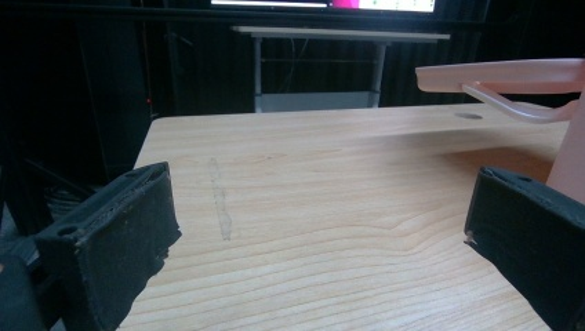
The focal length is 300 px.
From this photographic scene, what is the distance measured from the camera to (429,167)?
0.33 metres

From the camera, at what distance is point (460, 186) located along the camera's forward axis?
29.3 centimetres

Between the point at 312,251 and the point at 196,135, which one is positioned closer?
the point at 312,251

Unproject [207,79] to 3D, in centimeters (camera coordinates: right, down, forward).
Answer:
(-35.9, -36.5, 126.1)

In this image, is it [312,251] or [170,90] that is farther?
[170,90]

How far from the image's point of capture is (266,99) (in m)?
1.33

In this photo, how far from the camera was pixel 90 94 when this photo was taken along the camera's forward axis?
1.07 meters

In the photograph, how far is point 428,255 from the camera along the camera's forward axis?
20.3cm

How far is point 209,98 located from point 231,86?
4.31 inches

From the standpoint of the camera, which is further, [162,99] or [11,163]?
[162,99]

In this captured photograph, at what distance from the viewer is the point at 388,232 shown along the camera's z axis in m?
0.23

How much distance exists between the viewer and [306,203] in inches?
10.29

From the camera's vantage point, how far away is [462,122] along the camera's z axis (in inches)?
19.74

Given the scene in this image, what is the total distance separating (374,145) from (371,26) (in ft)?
2.64

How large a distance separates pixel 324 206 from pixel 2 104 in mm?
962

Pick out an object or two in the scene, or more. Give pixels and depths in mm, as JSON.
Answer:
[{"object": "box wall", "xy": [569, 162], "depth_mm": 224}]

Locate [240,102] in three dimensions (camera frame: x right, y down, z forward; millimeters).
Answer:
(-233, -283, 1345)

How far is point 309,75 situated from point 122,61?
78.2 centimetres
